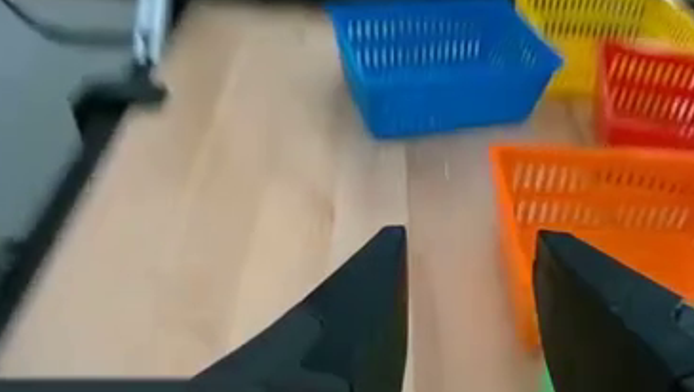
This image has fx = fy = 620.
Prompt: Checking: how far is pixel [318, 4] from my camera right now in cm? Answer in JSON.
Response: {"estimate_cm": 58.5}

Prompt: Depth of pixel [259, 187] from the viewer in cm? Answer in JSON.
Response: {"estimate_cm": 40.1}

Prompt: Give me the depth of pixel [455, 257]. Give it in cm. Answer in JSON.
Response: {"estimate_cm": 36.1}

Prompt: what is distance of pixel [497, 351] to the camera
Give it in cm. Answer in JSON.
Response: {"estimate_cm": 31.6}

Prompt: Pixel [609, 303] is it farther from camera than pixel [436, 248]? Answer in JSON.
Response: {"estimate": false}

